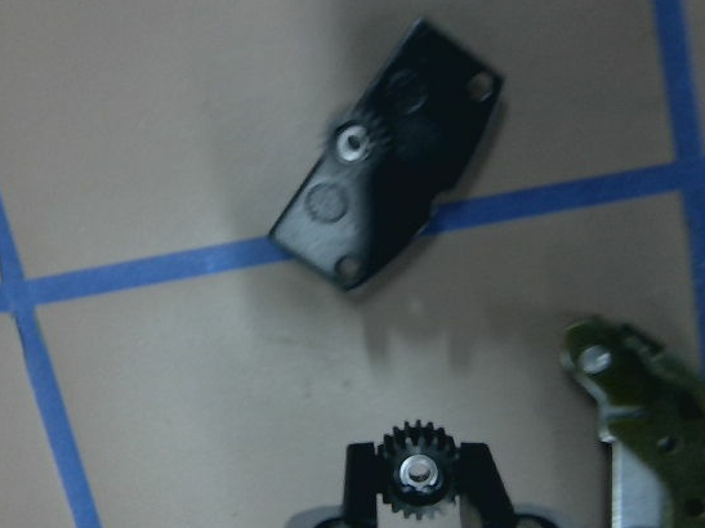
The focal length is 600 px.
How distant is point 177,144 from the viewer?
0.20 metres

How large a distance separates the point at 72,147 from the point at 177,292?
0.06 metres

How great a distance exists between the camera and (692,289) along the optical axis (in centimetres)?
20.7

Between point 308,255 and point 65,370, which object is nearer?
point 308,255

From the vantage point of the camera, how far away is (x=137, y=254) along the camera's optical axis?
0.695 ft

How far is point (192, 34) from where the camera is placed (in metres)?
0.20

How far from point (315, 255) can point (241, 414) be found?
0.07m

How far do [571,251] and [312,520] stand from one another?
13.5 cm

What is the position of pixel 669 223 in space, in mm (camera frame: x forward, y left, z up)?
(204, -110, 14)

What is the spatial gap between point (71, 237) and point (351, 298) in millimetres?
100

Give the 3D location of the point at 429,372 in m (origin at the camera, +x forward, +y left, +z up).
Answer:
(0.216, -0.028, -0.040)

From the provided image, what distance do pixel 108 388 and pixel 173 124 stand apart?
0.323ft

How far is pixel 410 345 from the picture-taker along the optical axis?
0.21 m

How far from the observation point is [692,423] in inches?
7.64

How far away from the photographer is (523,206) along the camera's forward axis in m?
0.20

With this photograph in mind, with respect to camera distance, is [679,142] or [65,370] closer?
[679,142]

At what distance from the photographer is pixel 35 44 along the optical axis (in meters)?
0.20

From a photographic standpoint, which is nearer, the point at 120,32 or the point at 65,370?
the point at 120,32

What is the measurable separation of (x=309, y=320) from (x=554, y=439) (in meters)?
0.10

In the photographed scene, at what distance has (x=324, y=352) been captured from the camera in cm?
21.6

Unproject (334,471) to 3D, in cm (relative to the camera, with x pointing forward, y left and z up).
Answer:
(22.4, 0.7, -7.8)
